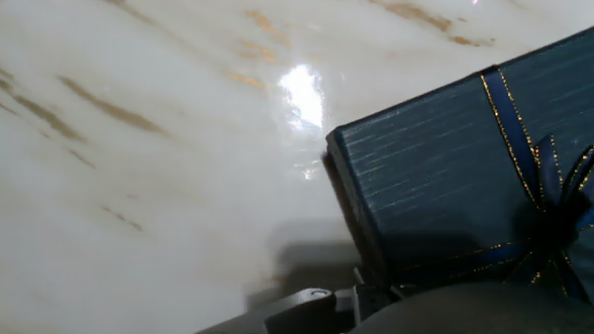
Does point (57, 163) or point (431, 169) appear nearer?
point (431, 169)

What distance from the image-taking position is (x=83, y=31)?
282mm

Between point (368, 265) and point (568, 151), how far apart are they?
0.441ft

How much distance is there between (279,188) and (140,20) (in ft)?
0.438

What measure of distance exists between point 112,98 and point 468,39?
8.74 inches

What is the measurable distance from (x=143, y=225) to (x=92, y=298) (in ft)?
0.182

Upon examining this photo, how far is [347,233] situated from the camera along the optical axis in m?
0.284

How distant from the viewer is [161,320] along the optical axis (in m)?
0.284

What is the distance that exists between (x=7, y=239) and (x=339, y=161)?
21.5 centimetres

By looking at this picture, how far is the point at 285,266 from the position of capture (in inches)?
11.16

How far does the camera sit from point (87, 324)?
11.17 inches

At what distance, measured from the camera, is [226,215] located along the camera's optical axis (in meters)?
0.283

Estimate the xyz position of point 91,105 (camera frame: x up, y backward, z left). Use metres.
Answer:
(0.038, -0.282, 0.126)

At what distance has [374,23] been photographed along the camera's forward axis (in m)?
0.284

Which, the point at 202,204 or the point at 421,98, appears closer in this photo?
the point at 421,98

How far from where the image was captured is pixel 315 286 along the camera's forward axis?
0.929ft

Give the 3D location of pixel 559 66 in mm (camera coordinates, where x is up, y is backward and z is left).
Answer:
(41, -189, -107)

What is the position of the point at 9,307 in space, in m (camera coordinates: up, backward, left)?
(-0.088, -0.284, 0.179)

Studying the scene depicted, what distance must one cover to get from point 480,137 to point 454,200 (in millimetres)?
28

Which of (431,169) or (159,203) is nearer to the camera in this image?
(431,169)

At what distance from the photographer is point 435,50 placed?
11.19 inches
